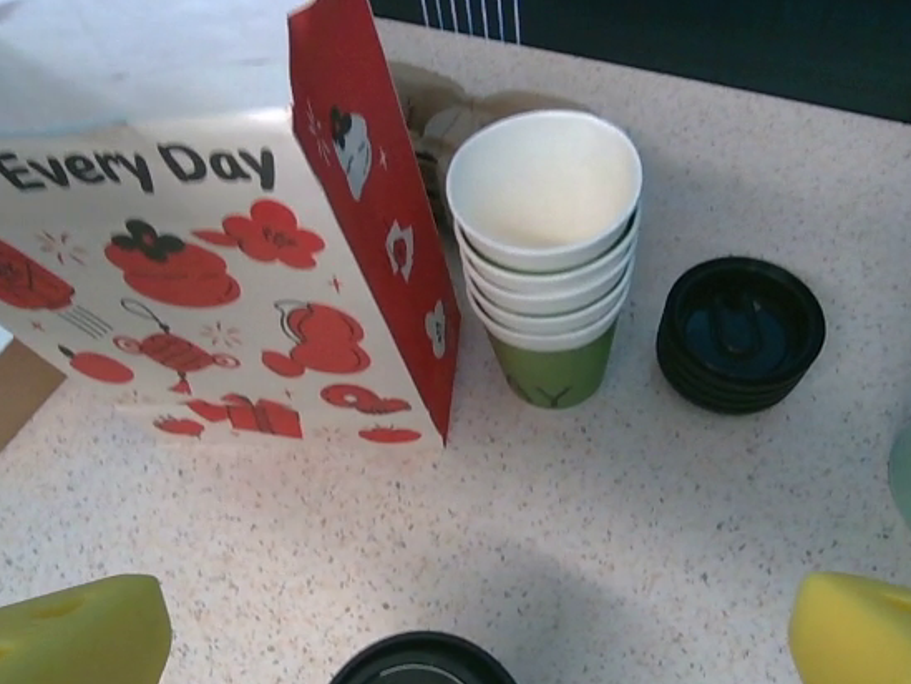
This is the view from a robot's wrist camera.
Looking from the gripper camera, is the paper bag located at column 201, row 233 or the cup the one farther from the fingertips? cup
From where the camera sits, is the round black plastic lid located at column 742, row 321 closer or farther than the paper bag located at column 201, row 233? farther
In the photo, do the fingertips sit to the right or to the left of the round black plastic lid? left
In the frame, which way do you look from the cup to find the round black plastic lid: down or up? down
